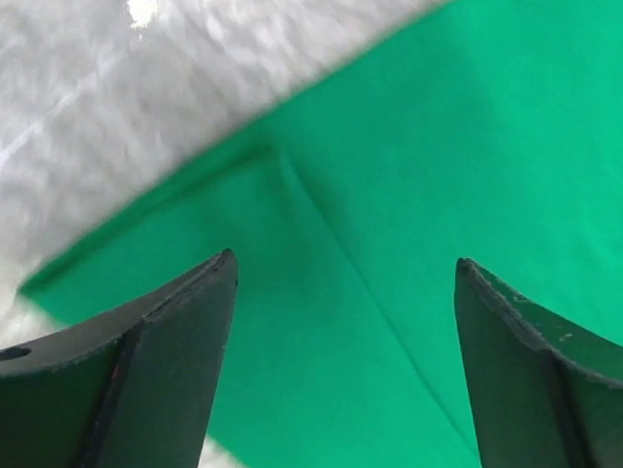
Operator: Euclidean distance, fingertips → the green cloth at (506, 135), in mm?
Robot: 160 mm
